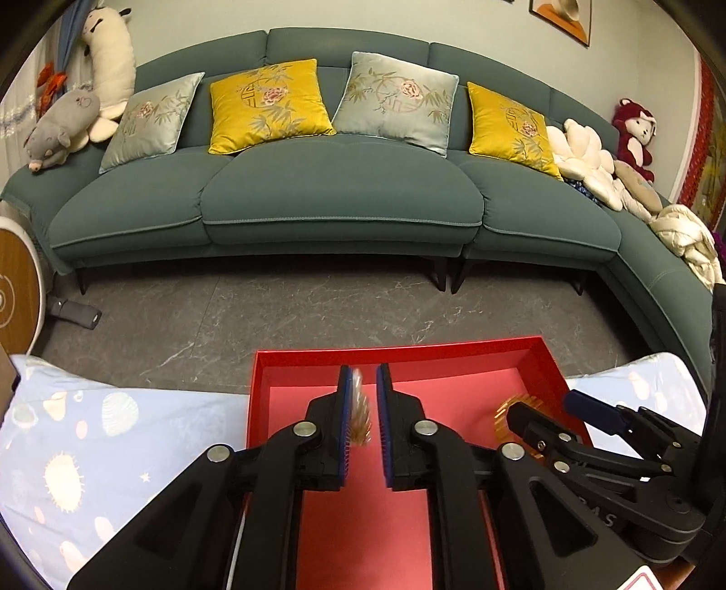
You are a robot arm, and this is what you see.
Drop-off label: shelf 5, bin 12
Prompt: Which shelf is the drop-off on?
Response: The drop-off is on shelf 5.

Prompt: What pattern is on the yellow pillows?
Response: Flowers and leaves.

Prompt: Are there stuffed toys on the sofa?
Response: Yes, there are stuffed toys on the sofa.

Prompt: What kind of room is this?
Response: It looks like a living room with a tiled floor.

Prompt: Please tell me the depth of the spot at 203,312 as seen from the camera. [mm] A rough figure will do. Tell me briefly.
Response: Roughly 754 millimeters from the viewpoint.

